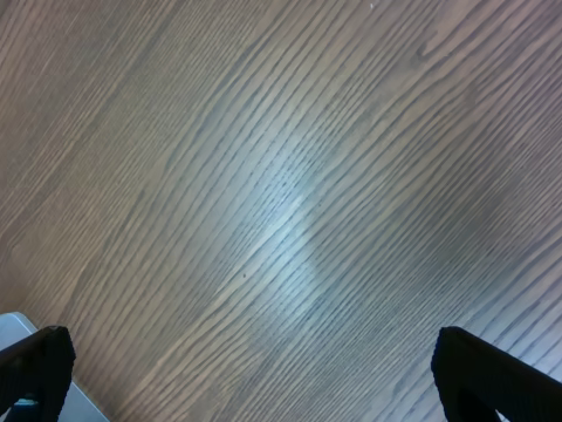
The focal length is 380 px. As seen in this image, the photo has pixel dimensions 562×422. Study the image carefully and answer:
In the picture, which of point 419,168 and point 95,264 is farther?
point 95,264

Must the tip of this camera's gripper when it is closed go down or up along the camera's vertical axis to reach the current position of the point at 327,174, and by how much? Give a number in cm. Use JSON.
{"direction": "up", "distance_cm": 6.6}

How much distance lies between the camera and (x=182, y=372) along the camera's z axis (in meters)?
0.360

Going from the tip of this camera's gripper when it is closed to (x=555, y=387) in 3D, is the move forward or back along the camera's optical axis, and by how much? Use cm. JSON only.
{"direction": "back", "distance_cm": 2.9}

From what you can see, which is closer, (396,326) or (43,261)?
(396,326)

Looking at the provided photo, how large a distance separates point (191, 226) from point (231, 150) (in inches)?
3.17

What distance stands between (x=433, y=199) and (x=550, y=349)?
5.59 inches

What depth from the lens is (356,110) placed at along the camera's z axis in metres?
0.324

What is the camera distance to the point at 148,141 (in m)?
0.357

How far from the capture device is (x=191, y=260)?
1.162 feet

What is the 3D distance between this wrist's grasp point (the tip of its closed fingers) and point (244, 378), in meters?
0.284

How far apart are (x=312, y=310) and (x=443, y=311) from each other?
10.5cm

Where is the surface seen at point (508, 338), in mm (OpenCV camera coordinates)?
(177, 99, 312)

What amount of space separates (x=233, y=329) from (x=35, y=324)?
0.740 feet

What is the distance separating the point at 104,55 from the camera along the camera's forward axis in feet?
1.186

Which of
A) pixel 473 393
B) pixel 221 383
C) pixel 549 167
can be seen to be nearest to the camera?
pixel 473 393

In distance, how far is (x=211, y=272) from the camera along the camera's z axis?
351mm

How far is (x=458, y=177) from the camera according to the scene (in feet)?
1.027

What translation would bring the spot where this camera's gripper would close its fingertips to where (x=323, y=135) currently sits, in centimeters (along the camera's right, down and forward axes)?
(4.4, -9.9, 23.5)

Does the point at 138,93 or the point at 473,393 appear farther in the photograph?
the point at 138,93

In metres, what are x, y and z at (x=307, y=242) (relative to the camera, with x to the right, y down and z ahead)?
(0.022, 0.027, 0.335)

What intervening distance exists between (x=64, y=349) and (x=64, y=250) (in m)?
0.334

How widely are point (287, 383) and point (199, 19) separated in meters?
0.342

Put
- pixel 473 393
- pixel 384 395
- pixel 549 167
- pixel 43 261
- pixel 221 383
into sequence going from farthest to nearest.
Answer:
1. pixel 43 261
2. pixel 221 383
3. pixel 384 395
4. pixel 549 167
5. pixel 473 393

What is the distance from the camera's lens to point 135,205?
0.362m

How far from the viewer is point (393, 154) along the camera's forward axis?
0.320m

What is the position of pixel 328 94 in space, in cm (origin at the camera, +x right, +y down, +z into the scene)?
(4.0, -9.9, 32.7)
